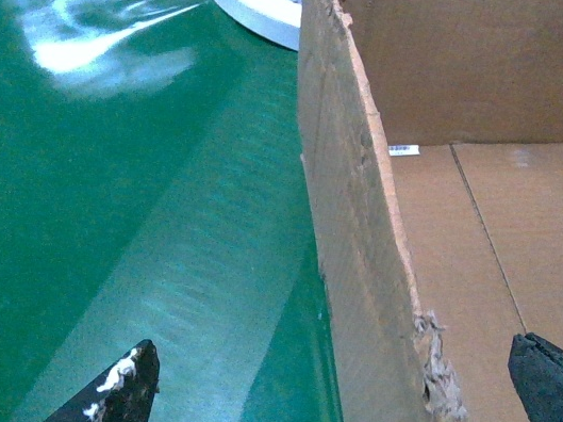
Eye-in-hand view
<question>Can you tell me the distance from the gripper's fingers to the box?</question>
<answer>32.9 cm</answer>
